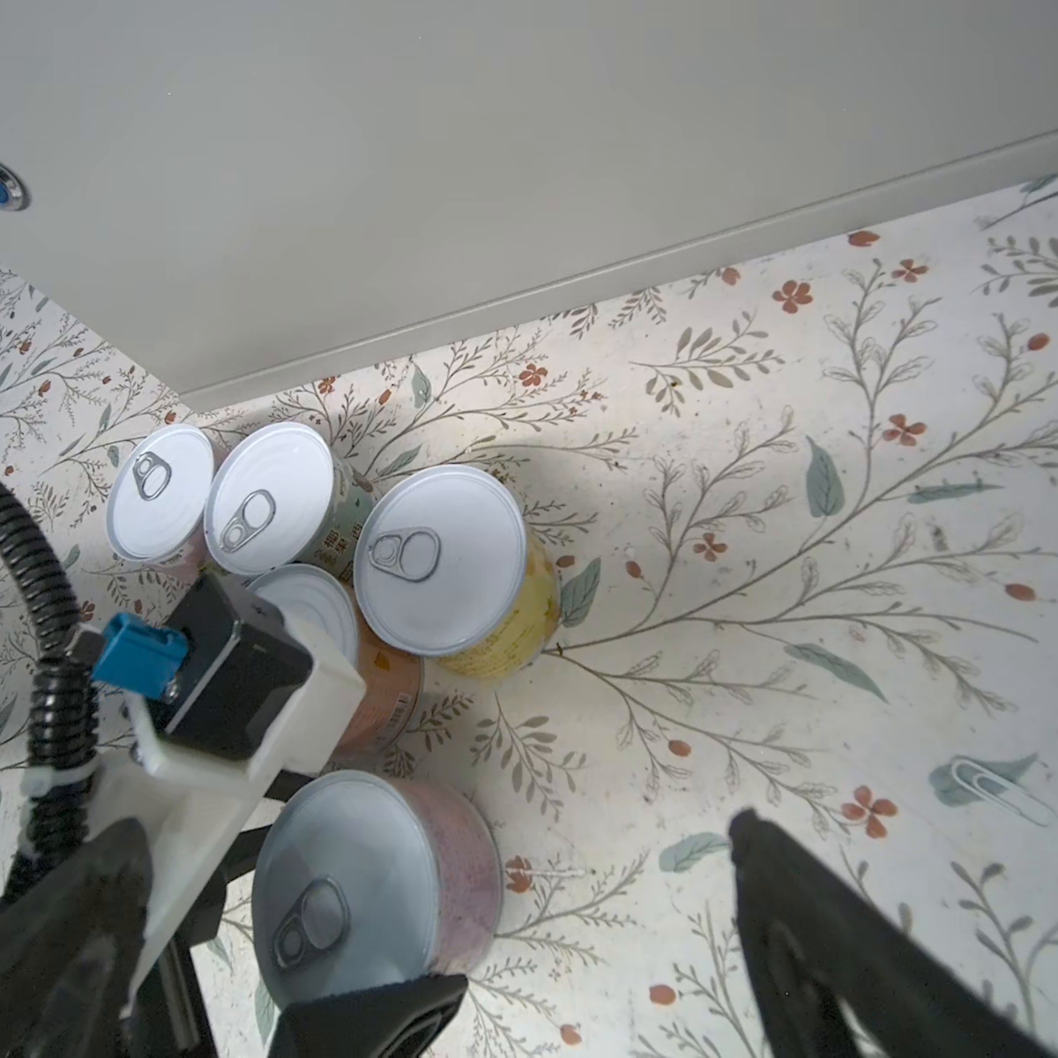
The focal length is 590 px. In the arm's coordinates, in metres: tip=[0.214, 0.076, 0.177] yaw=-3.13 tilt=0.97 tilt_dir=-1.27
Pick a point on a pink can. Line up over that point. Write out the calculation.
Pink can: at (371, 880)
Where the gripper would land: (602, 832)
Gap right in the picture ≈ -0.070 m
Gap up in the picture ≈ -0.013 m
Picture right, in the arm's axes = (cos(yaw), sin(yaw)) = (cos(-3.13), sin(-3.13)) = (-1.000, -0.012)
Picture up, in the arm's axes = (-sin(yaw), cos(yaw)) = (0.012, -1.000)
Move = gap right × picture right + gap up × picture up = -0.070 × (-1.000, -0.012) + (-0.013) × (0.012, -1.000) = (0.070, 0.014) m
Target = tip + move = (0.214, 0.076) + (0.070, 0.014) = (0.284, 0.090) m
Length of the move = √(0.070² + 0.014²) = 0.071 m
Lined up already (within 0.02 m)? 0.071 ≥ 0.02, so no
